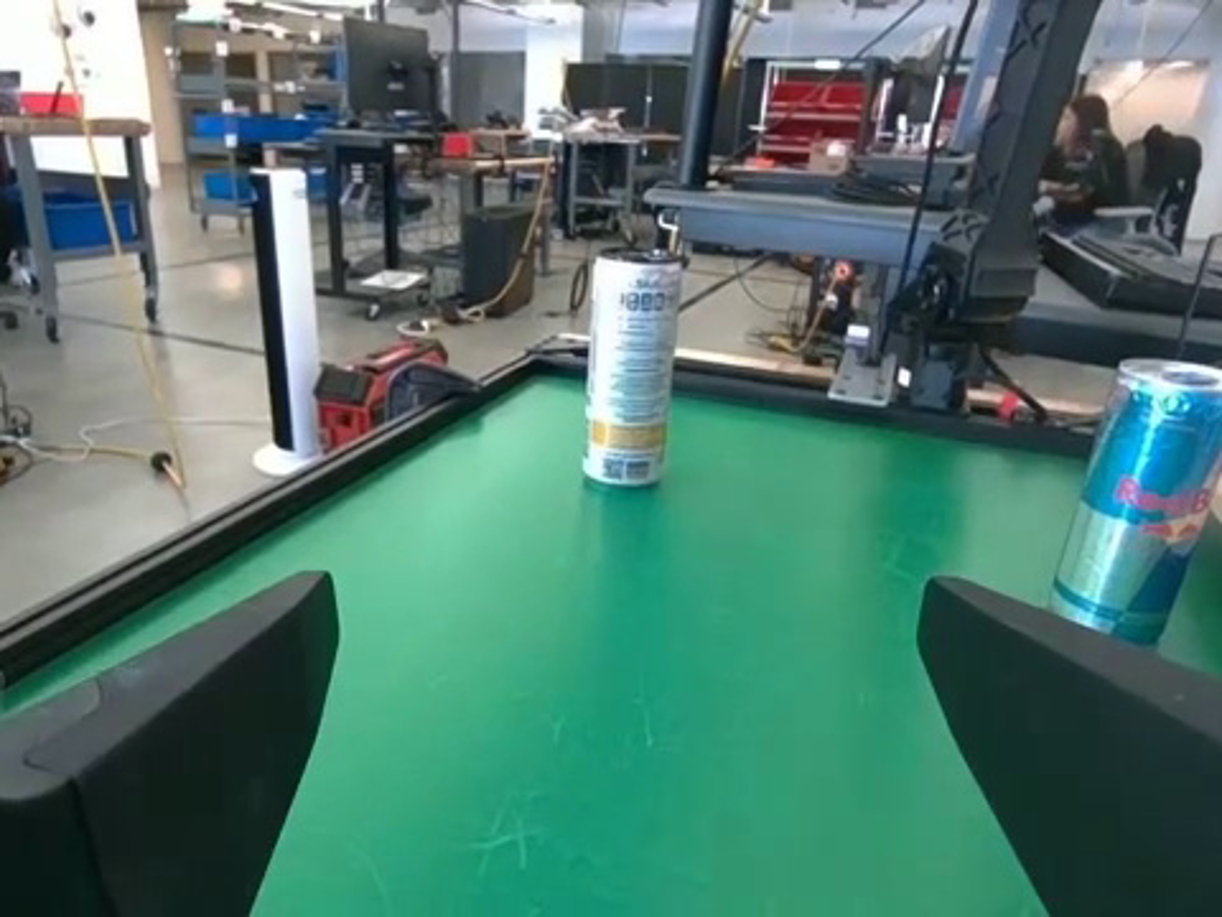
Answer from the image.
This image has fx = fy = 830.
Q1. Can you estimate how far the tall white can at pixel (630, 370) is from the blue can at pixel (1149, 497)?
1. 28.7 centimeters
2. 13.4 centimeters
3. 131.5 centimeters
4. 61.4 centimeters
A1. 1. 28.7 centimeters

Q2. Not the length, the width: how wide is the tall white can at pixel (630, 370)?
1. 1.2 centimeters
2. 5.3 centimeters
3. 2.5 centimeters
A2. 2. 5.3 centimeters

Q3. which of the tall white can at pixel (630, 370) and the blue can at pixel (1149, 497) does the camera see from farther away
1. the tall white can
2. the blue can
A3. 1. the tall white can

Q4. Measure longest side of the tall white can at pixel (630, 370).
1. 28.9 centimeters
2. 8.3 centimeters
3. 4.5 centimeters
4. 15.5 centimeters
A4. 4. 15.5 centimeters

